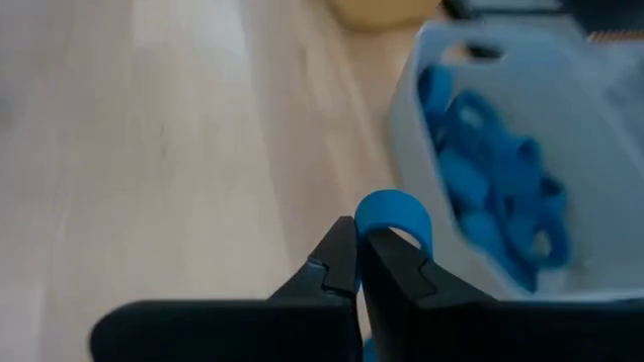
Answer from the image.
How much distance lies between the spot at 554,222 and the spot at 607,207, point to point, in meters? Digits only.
0.042
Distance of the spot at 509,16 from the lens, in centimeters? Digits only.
194.3
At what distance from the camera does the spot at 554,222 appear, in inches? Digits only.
8.9
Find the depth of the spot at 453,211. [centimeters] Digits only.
20.4
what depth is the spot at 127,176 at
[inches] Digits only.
8.7
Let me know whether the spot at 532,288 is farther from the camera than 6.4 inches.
Yes.
